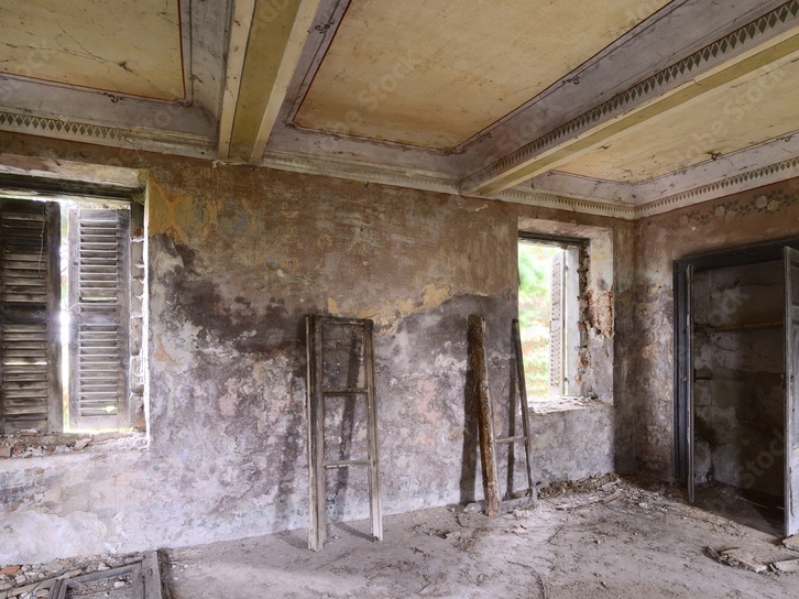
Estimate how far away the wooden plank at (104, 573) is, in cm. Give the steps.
Endpoints: (67, 582), (141, 564)
Physical size ≈ 41.5 cm
Size in pixels = √((141 − 67)² + (582 − 564)²) = 76 px
Focal length ≈ 490 px
Distance = focal length × physical size / size in pixels = 490 × 41.5 / 76 = 267.6 cm
